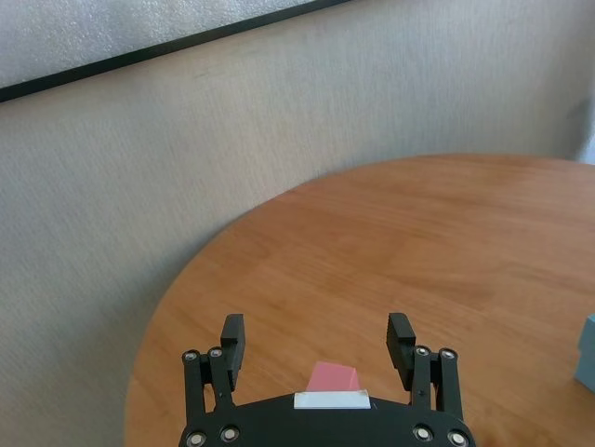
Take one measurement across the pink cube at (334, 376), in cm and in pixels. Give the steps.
Actual span: about 3.3 cm
Edges: (310, 376), (357, 376)
Apparent span = 357 - 310 = 47 px
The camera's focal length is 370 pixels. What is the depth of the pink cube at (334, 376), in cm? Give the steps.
Distance = focal length * actual span / apparent span = 370 * 3.3 / 47 = 26.0 cm
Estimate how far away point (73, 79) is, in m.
0.373
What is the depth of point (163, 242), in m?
0.510
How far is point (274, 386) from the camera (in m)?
0.298
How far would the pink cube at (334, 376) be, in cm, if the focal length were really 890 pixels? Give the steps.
Distance = focal length * actual span / apparent span = 890 * 3.3 / 47 = 62.5 cm
